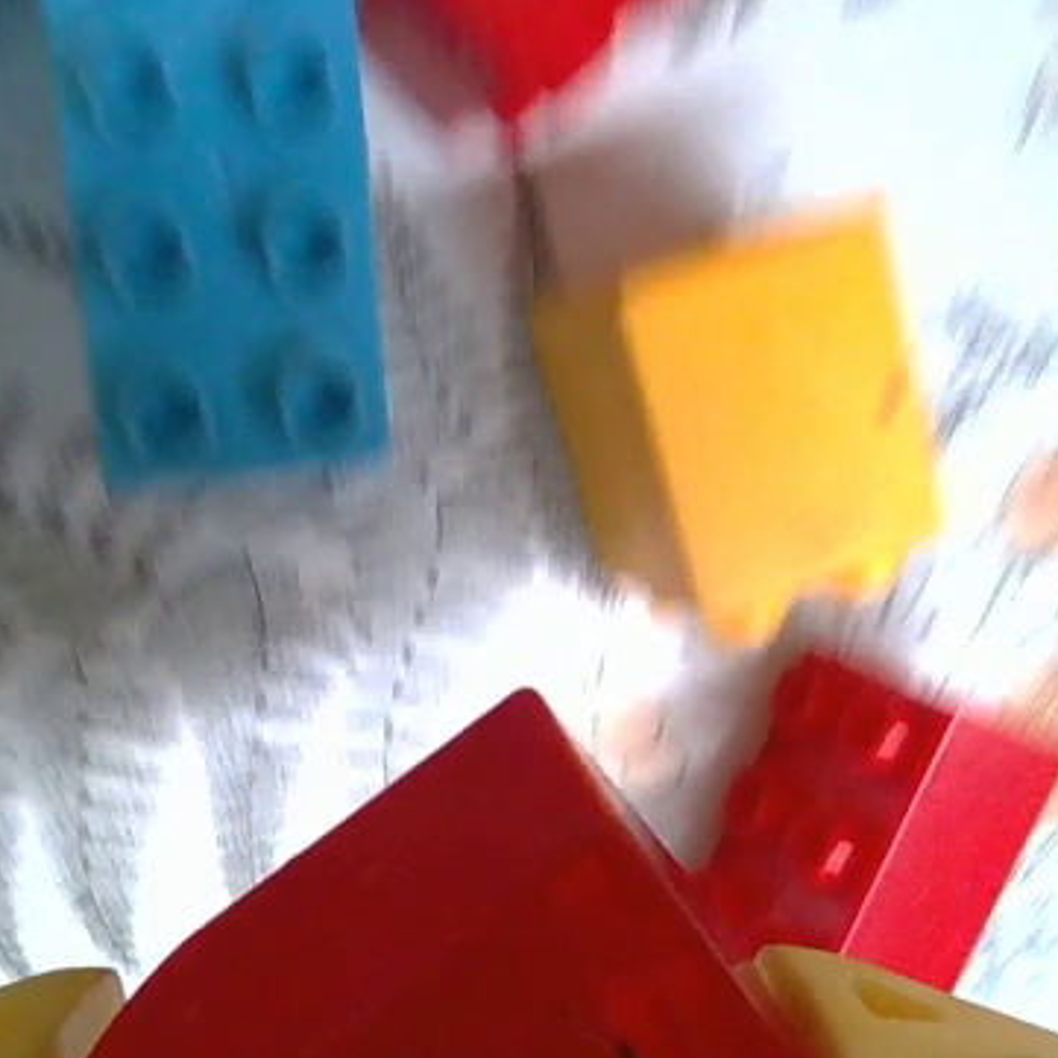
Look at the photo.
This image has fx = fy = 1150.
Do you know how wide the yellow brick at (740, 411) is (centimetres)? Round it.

about 4 centimetres

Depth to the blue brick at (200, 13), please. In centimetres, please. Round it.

about 11 centimetres

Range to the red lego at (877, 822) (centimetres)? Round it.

about 14 centimetres

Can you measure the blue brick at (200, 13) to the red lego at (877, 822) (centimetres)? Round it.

about 12 centimetres

